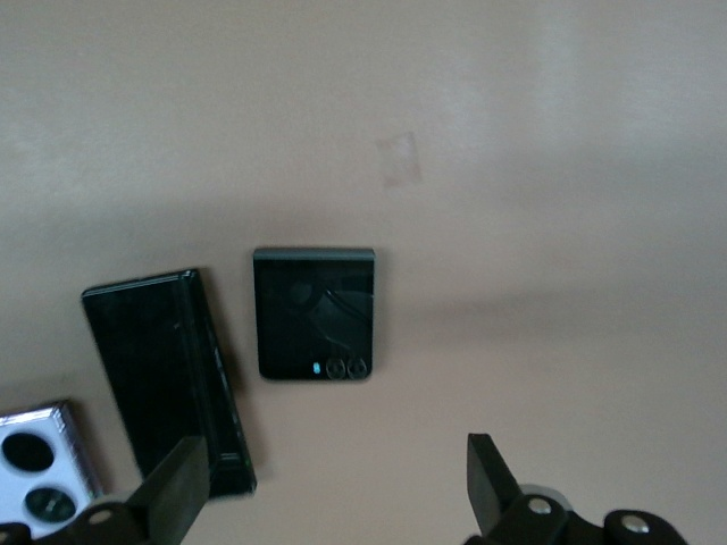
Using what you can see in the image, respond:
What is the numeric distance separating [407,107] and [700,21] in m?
0.171

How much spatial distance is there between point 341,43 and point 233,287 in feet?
0.508

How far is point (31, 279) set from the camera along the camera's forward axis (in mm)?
265

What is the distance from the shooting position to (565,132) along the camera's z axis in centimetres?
25.8

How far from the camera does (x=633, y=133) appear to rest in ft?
0.852

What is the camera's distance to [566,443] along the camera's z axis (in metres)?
0.310

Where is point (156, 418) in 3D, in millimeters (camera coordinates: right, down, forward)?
(-135, 90, 280)

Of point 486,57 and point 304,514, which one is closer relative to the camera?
point 486,57

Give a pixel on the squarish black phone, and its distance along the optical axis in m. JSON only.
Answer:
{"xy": [315, 315], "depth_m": 0.268}

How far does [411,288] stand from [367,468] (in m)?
0.133

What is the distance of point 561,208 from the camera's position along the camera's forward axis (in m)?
0.269

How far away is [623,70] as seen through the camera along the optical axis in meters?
0.251

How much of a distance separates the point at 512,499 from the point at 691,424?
11.11 inches

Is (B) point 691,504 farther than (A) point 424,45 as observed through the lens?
Yes

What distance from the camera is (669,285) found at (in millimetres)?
285

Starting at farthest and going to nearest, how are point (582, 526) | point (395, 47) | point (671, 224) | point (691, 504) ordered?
point (691, 504) > point (671, 224) > point (395, 47) > point (582, 526)

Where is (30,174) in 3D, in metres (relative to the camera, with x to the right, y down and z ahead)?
(-0.192, -0.059, 0.249)

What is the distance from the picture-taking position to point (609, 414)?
30.6 cm

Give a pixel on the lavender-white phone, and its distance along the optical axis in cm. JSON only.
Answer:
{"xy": [40, 466], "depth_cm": 28.1}

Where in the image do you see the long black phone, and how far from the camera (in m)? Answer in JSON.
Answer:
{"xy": [165, 380], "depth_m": 0.274}
